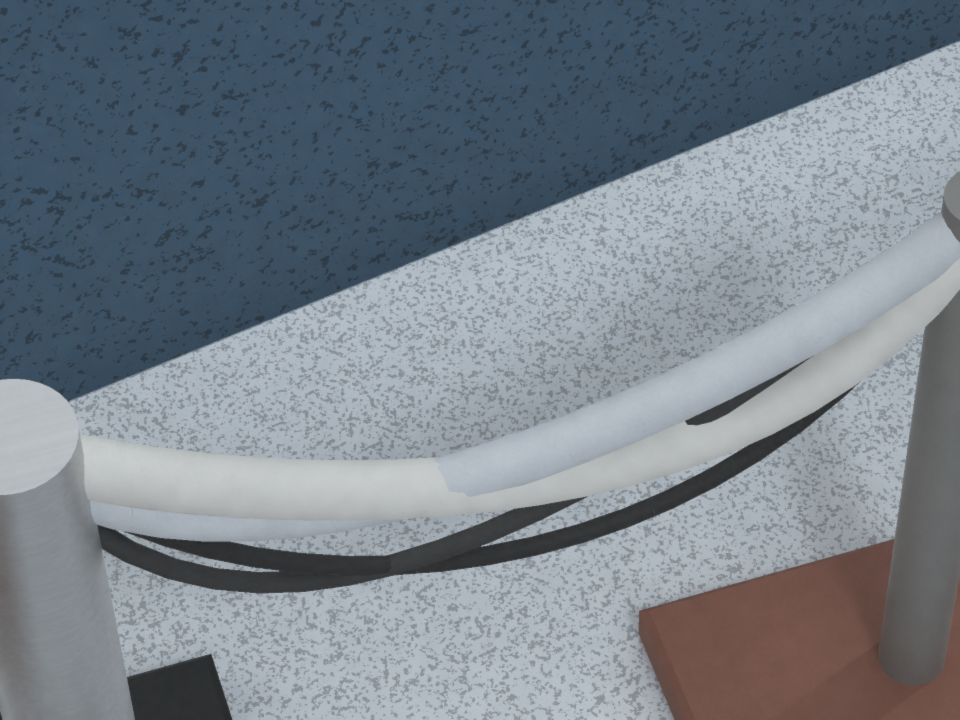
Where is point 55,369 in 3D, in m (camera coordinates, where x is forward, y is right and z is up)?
(1.181, -0.152, -0.003)

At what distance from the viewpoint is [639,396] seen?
2.378 ft

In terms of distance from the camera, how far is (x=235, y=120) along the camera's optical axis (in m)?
1.129

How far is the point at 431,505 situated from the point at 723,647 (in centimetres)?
15.9

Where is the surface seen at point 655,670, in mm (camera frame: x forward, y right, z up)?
(865, 46, -81)

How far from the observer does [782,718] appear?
0.842 meters

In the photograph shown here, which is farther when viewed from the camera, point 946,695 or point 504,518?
point 946,695

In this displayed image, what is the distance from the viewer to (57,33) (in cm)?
105.7

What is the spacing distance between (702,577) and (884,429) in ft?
0.235

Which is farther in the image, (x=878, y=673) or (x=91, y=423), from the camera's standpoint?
(x=91, y=423)

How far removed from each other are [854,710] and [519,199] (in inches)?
16.94

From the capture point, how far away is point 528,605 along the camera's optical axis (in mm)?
882

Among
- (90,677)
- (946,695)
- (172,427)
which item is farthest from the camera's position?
(172,427)

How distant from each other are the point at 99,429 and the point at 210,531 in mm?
223

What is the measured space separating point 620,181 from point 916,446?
22.2 cm

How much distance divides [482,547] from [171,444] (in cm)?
18.6

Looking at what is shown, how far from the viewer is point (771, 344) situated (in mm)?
721

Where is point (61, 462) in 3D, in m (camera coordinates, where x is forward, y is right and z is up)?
(0.662, -0.084, -0.021)

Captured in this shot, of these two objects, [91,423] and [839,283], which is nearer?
[839,283]

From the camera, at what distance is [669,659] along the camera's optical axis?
85.4 cm

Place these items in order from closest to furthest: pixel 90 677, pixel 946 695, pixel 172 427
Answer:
pixel 90 677 → pixel 946 695 → pixel 172 427

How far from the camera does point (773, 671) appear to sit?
851 mm

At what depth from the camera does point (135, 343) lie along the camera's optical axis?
1.192 metres
